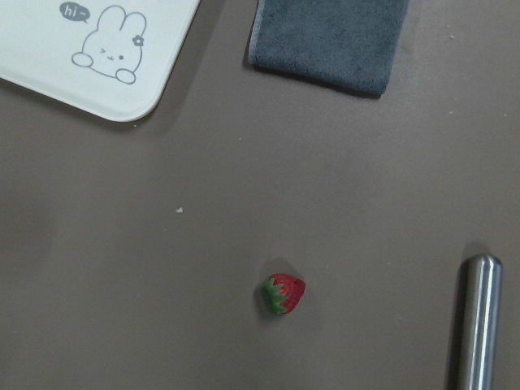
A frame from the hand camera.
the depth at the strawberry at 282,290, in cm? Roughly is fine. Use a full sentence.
Relative to the camera, the strawberry at 282,290 sits at a depth of 29 centimeters.

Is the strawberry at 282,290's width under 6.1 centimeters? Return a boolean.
True

